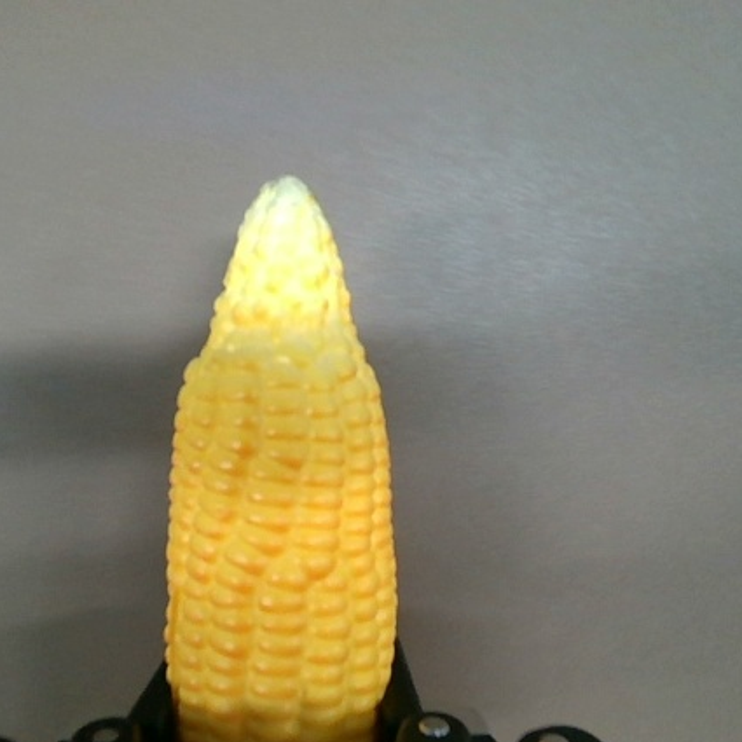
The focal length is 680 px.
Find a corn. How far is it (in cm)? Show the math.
Location: (283, 597)
Opposite edges: (171, 508), (390, 508)
Span in the image = 390 − 171 = 219 px
Actual span ≈ 4.0 cm
Depth = focal length × actual span / span in the image = 680 × 4.0 / 219 = 12.4 cm
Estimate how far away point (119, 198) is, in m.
0.162
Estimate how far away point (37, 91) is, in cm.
15.8
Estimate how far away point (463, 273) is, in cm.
16.5
